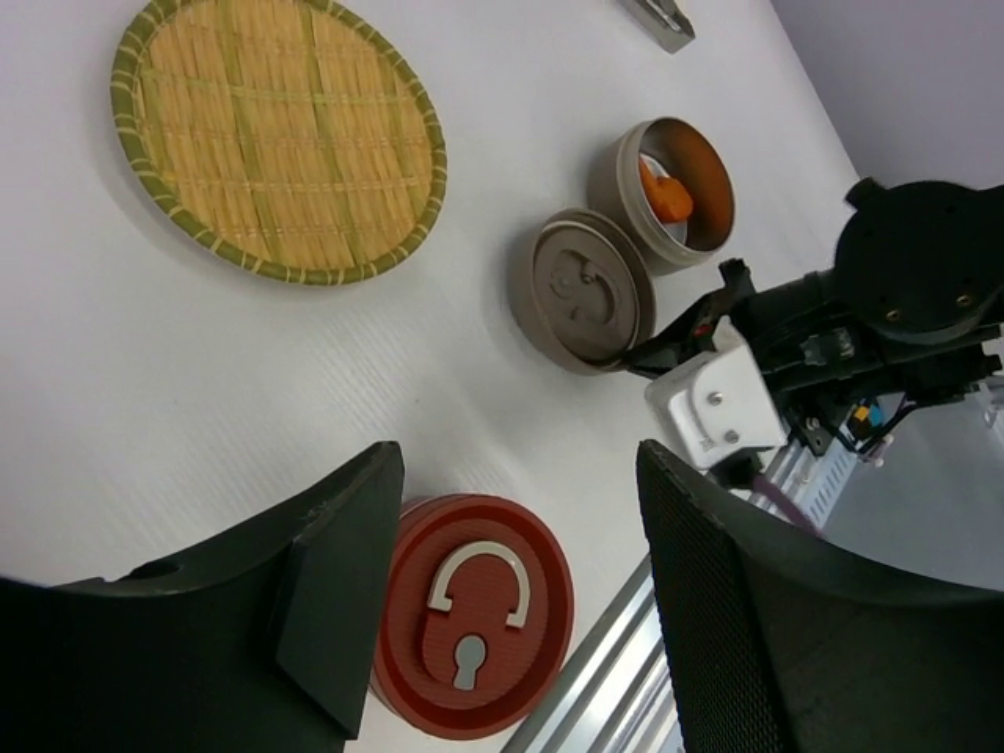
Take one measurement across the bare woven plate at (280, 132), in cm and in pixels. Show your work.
Physical size ~ 17.5 cm
Opposite edges: (121, 142), (443, 142)
Size in pixels = 443 - 121 = 322 px
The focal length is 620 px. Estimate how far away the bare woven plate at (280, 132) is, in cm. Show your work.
Depth = focal length * physical size / size in pixels = 620 * 17.5 / 322 = 33.7 cm
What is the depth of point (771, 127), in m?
0.645
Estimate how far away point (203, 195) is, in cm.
30.8
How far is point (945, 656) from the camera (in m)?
0.045
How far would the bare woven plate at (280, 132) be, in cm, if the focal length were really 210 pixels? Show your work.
Depth = focal length * physical size / size in pixels = 210 * 17.5 / 322 = 11.4 cm
